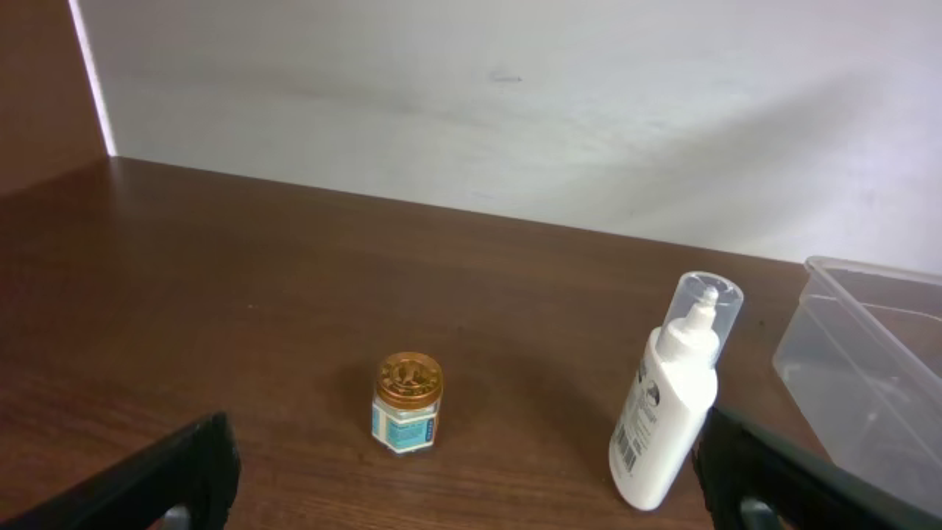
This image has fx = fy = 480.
Which way, left or right, should the view swing so the shot moves off the bottle located at (671, 396) and onto the jar?
=> Left.
To carry the jar over to the bottle located at (671, 396), should the arm head toward the right side of the frame?
=> Yes.
